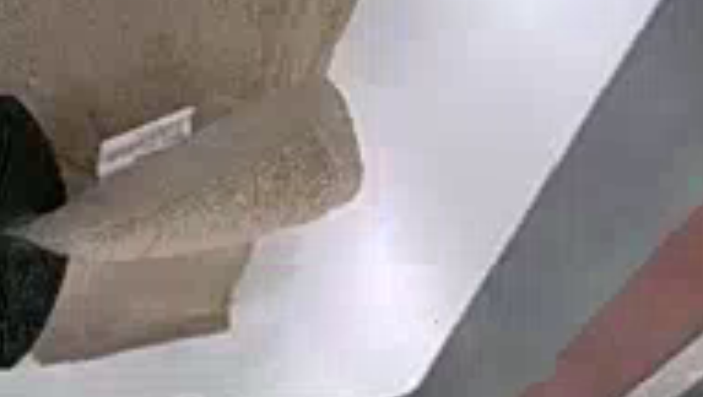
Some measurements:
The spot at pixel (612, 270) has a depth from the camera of 306cm.
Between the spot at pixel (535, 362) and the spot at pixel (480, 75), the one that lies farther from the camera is the spot at pixel (535, 362).
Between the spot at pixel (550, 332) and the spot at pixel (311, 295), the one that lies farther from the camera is the spot at pixel (550, 332).
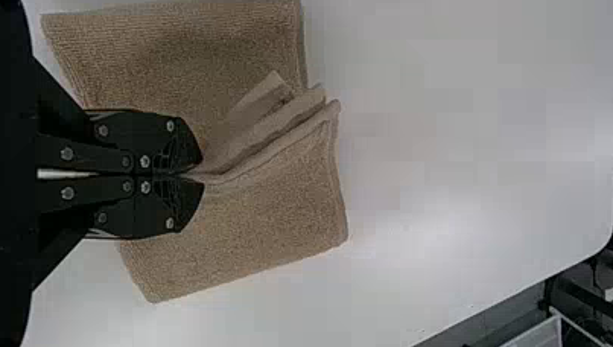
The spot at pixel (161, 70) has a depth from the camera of 25cm.
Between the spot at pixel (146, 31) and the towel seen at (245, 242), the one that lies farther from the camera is the towel seen at (245, 242).
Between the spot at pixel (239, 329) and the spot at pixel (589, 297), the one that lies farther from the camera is the spot at pixel (589, 297).
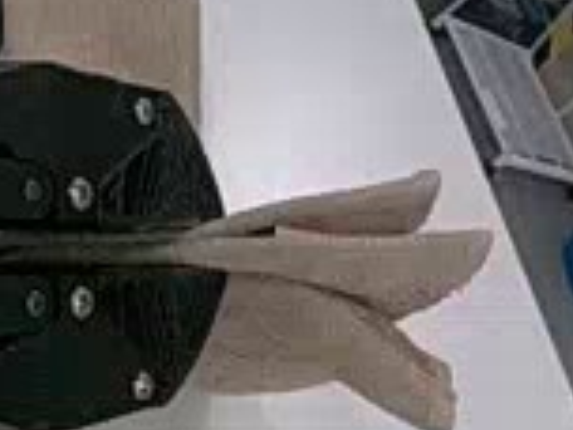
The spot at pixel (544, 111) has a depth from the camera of 245cm.
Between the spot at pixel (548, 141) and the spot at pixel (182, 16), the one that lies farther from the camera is the spot at pixel (548, 141).
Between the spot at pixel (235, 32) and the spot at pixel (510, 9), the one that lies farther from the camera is the spot at pixel (510, 9).
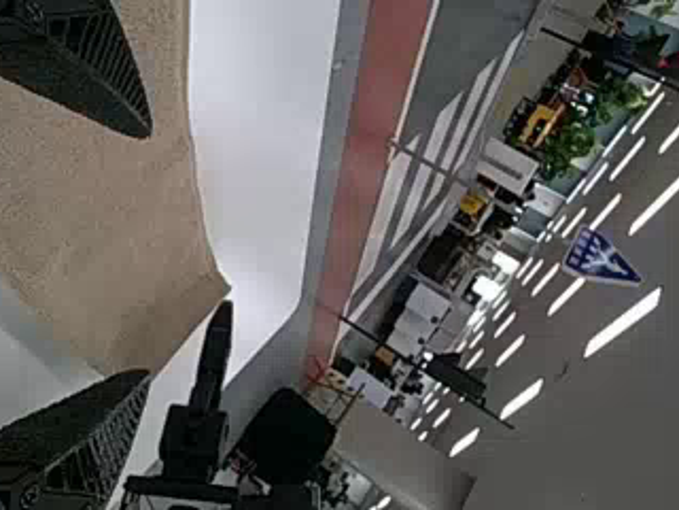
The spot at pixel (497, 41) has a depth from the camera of 504cm.
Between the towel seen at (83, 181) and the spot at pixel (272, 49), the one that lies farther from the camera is the spot at pixel (272, 49).
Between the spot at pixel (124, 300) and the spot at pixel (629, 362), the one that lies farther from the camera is the spot at pixel (629, 362).
